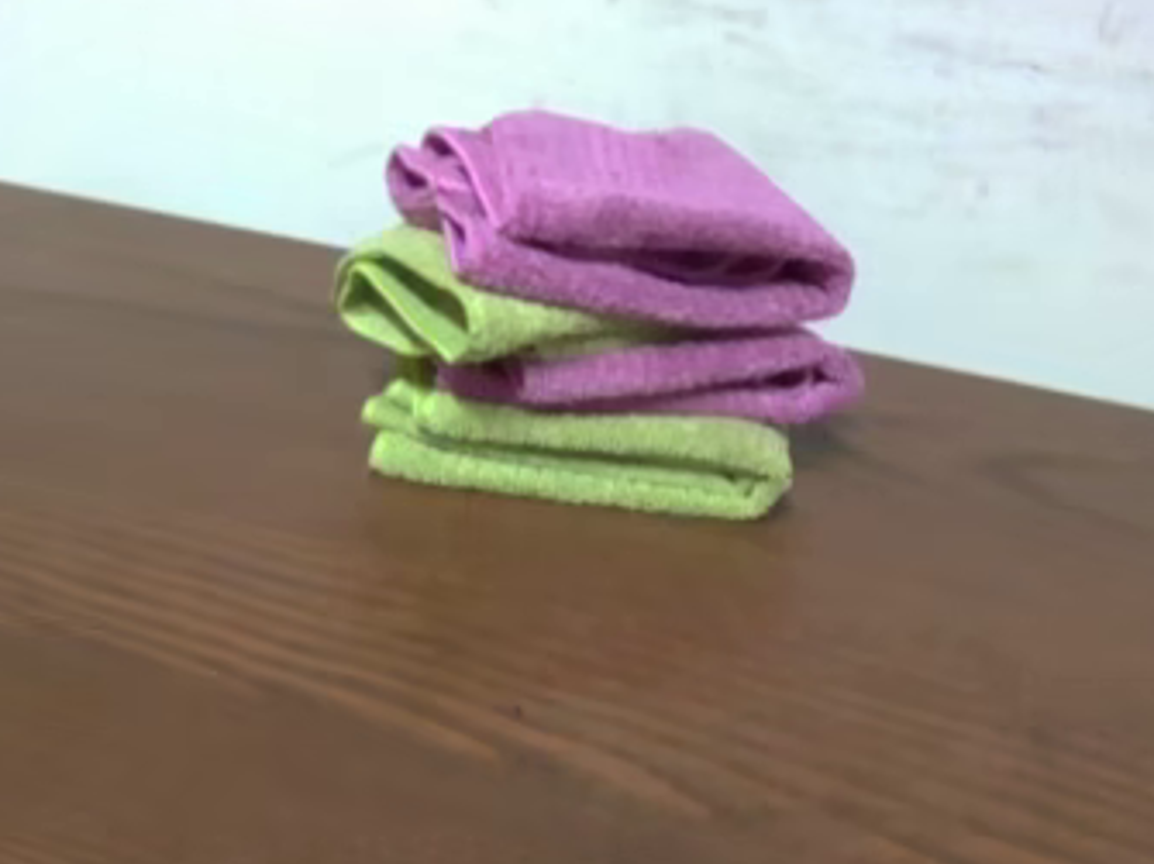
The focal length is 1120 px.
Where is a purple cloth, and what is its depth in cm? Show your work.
Position in the image: (628, 225)
Opposite edges: (386, 177), (845, 253)
Span in the image = sqrt((845 - 386)^2 + (253 - 177)^2) = 465 px
Physical span ≈ 16.7 cm
Distance from the camera = focal length * physical span / span in the image = 1120 * 16.7 / 465 = 40.2 cm
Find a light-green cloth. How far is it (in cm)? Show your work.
Position in the image: (680, 466)
Opposite edges: (363, 414), (788, 485)
Span in the image = sqrt((788 - 363)^2 + (485 - 414)^2) = 431 px
Physical span ≈ 16.4 cm
Distance from the camera = focal length * physical span / span in the image = 1120 * 16.4 / 431 = 42.6 cm
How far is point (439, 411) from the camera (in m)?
0.412
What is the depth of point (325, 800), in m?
0.304
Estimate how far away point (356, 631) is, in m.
0.363
